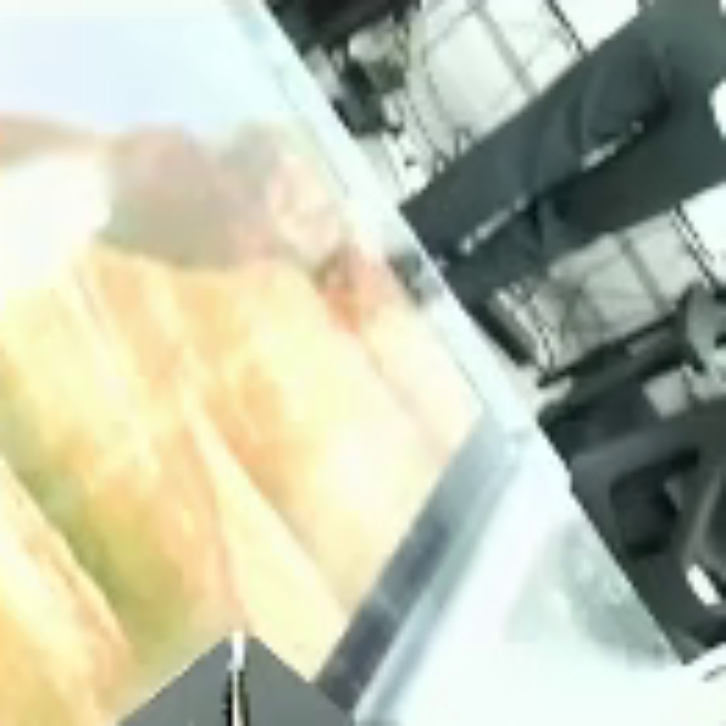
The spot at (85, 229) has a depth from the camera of 86.0 centimeters.
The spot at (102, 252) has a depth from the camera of 86.4 centimeters.
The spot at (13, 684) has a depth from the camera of 64.9 centimeters.
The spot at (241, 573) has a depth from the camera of 83.4 centimeters.
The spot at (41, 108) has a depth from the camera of 87.4 centimeters.
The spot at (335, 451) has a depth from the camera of 98.3 centimeters.
